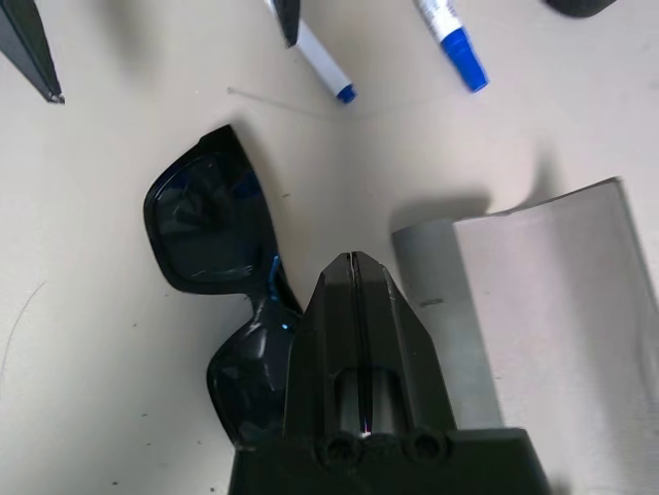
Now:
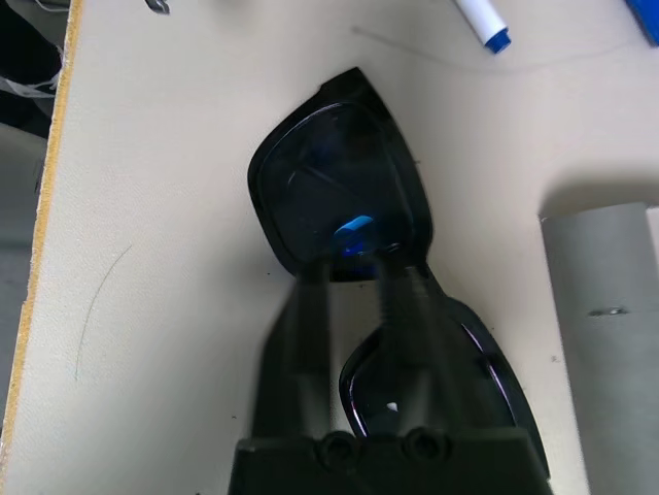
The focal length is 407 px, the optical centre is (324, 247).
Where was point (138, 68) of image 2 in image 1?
[42, 129]
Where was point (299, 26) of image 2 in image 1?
[182, 88]
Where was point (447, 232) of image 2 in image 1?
[315, 250]
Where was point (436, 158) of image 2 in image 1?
[302, 191]
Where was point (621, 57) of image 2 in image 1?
[445, 102]
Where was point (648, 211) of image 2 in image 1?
[455, 224]
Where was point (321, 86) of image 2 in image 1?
[201, 138]
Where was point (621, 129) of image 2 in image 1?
[448, 158]
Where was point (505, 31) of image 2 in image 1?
[350, 86]
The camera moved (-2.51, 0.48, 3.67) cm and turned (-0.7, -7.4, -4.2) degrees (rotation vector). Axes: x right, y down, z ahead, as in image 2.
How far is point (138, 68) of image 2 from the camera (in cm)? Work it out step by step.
In image 1: (42, 129)
Lens distortion: small
Corrected for the turn = (42, 129) rotated by (0.7, 7.4, 4.2) degrees = (121, 115)
Parallax in y = 115 − 68 = 47 px
Pixels from centre = 115 − 247 = -132 px
Depth = (focal length × move down − pixels from centre × move ahead) ÷ parallax = (407 × 0.48 − (-132) × 3.67) ÷ 47 = (195.36 − (-484.44)) ÷ 47 = 679.8 ÷ 47 = 14.5 cm
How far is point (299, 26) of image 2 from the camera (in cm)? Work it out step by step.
In image 1: (182, 88)
Lens distortion: small
Corrected for the turn = (182, 88) rotated by (0.7, 7.4, 4.2) degrees = (250, 80)
Parallax in y = 80 − 26 = 54 px
Pixels from centre = 80 − 247 = -167 px
Depth = (focal length × move down − pixels from centre × move ahead) ÷ parallax = (407 × 0.48 − (-167) × 3.67) ÷ 54 = (195.36 − (-612.89)) ÷ 54 = 808.25 ÷ 54 = 15.0 cm
